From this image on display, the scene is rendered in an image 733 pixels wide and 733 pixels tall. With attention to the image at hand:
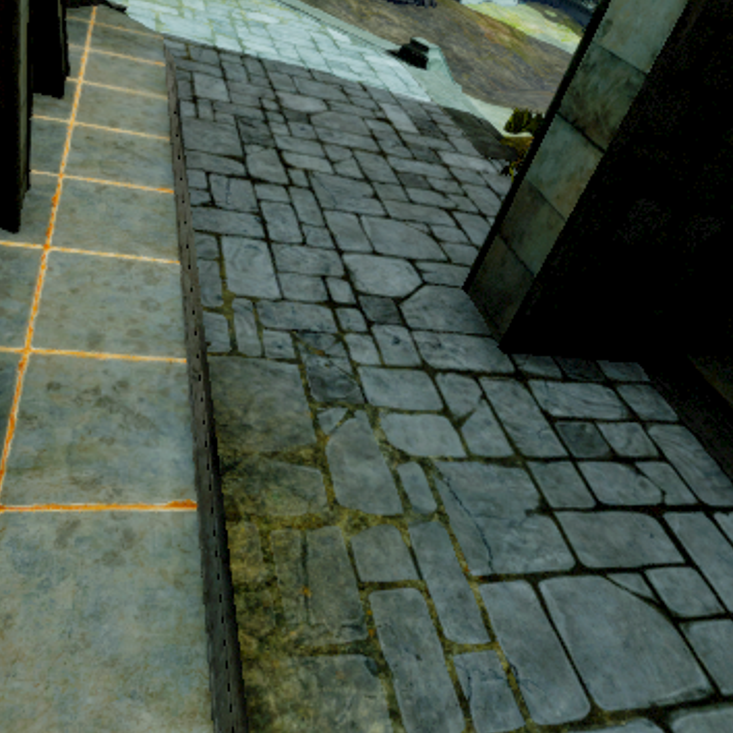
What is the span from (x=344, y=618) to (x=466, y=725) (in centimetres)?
76

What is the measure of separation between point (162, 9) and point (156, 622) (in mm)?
11101

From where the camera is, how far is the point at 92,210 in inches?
202

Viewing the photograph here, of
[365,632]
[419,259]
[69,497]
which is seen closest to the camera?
[69,497]

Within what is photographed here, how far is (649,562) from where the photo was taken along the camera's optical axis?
457 centimetres

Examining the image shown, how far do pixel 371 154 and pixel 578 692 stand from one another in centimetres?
682

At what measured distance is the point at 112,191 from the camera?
5.43 meters

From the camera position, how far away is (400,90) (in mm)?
11392

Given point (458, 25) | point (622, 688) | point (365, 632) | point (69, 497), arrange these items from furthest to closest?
point (458, 25) > point (622, 688) > point (365, 632) > point (69, 497)

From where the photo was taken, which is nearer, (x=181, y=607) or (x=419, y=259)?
(x=181, y=607)

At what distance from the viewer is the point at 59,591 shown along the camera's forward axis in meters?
2.87

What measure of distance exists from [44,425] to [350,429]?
1977 mm

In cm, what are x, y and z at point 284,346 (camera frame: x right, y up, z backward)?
(-64, 16, -508)

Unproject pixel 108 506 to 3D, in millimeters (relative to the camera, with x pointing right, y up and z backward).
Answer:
(-1273, -680, -3244)

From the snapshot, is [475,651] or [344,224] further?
[344,224]

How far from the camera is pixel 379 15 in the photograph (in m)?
20.3

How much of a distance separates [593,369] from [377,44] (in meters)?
9.85

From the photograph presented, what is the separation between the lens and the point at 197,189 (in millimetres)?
6517

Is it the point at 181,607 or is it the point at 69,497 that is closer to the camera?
the point at 181,607

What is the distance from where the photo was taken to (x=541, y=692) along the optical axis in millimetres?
3613

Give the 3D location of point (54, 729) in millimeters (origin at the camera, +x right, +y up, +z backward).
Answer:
(-1164, -1344, -2493)

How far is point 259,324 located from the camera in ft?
17.0

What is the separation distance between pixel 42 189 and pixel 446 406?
3.65 m
